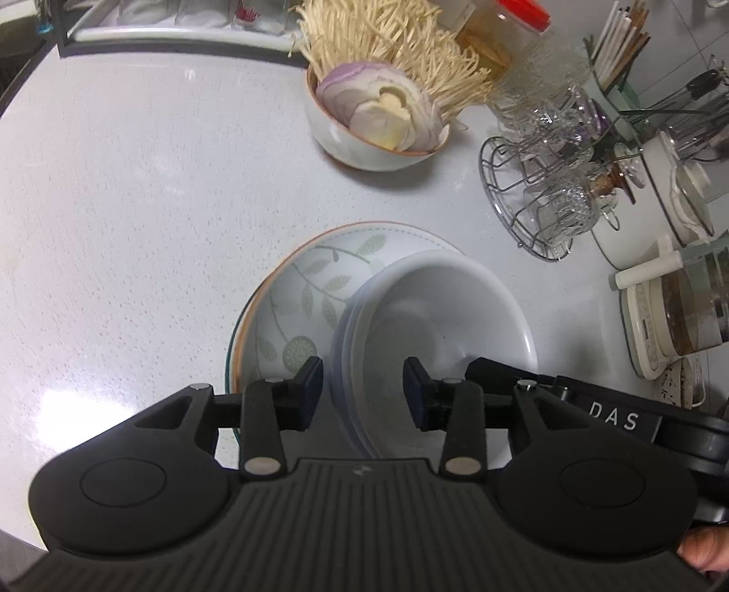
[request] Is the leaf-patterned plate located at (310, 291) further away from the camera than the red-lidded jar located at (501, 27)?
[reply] no
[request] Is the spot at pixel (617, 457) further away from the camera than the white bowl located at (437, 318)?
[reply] no
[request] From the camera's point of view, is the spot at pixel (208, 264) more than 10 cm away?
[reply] yes
